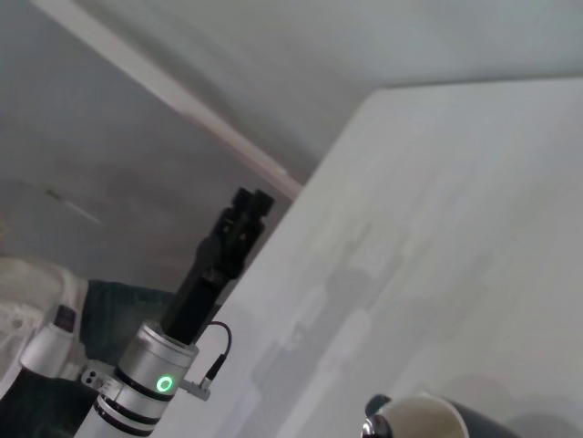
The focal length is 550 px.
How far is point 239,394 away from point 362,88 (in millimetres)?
440

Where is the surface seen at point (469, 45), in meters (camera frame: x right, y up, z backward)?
(0.169, 0.172, -0.546)

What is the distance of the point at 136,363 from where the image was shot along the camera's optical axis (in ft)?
1.489

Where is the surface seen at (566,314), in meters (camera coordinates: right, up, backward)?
(0.173, -0.061, -0.360)

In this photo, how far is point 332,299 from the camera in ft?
1.849

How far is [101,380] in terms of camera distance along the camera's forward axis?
0.458m

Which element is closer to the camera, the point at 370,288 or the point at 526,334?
the point at 526,334

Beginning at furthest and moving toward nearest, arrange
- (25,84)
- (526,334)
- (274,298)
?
(25,84) → (274,298) → (526,334)

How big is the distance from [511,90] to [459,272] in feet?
0.655

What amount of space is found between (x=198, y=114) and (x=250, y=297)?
1.477 feet

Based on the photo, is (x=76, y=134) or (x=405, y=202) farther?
(x=76, y=134)

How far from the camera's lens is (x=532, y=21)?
0.463 metres

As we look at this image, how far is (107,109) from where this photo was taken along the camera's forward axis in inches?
39.75

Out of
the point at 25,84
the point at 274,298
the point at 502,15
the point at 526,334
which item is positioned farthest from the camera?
the point at 25,84

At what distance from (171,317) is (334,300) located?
170 mm

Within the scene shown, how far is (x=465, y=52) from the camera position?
56.3 cm

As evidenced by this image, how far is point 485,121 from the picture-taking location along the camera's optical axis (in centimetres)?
53.7

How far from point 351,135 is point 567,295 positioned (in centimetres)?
42.1

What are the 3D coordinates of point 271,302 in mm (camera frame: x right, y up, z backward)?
(-32, -97, -654)

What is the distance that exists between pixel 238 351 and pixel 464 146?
34.1 centimetres

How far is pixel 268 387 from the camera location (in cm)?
56.1

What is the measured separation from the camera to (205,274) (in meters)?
0.465

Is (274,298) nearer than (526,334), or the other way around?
(526,334)
